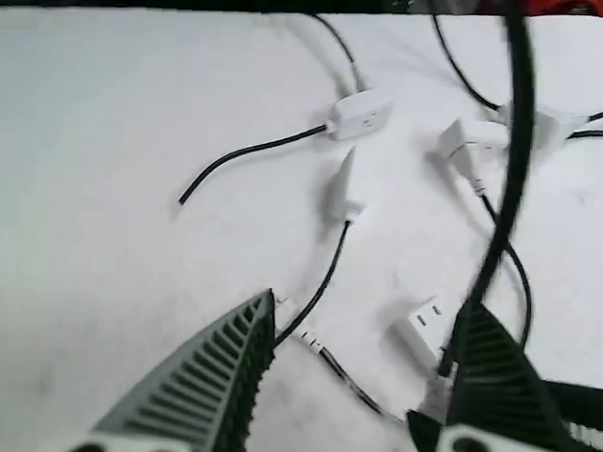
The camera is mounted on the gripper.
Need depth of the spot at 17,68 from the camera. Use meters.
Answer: roughly 0.30 meters
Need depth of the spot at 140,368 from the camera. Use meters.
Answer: roughly 0.24 meters
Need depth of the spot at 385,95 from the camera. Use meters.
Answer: roughly 0.33 meters
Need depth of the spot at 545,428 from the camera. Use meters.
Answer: roughly 0.08 meters
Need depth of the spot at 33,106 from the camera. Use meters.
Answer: roughly 0.29 meters
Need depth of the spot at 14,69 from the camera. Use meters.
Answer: roughly 0.30 meters
